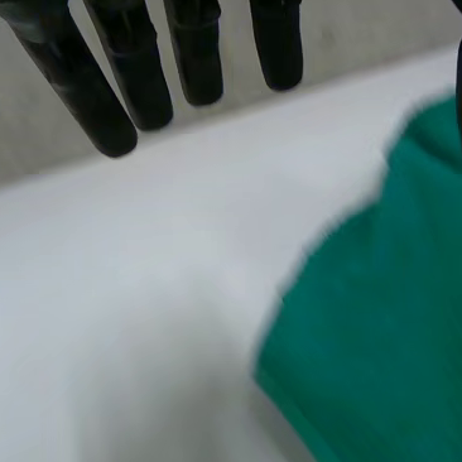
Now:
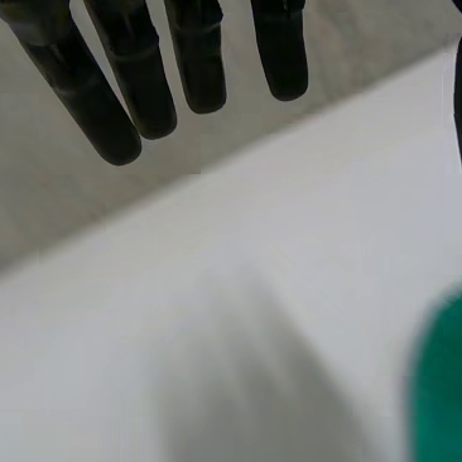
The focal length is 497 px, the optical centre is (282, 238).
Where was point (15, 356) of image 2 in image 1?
out of view
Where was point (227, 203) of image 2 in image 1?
[69, 182]
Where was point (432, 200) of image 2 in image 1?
[231, 198]
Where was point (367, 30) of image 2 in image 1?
[230, 49]
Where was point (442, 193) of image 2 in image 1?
[241, 194]
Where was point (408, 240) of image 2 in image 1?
[198, 227]
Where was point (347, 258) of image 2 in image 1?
[146, 236]
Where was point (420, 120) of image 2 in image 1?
[253, 133]
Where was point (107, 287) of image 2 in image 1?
out of view
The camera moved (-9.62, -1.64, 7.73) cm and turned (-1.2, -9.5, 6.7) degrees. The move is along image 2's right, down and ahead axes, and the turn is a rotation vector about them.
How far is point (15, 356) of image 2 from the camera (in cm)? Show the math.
Same point in image 1: out of view, so can't triangulate
Estimated depth ≈ 42.1 cm
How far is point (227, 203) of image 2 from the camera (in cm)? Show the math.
Same point in image 1: (69, 182)
Lens distortion: small
Without the rotation = (69, 182) rotated by (1.2, 9.5, -6.7) degrees = (155, 194)
Disparity in x = 155 - 227 = -72 px
Pixels from centre = 155 - 282 = -127 px
Depth = (focal length × move right - pixels from centre × move ahead) / disparity = (497 × (-9.62) - (-127) × 7.73) / (-72) = (-4781.14 - (-981.71)) / (-72) = -3799.43 / (-72) = 52.8 cm
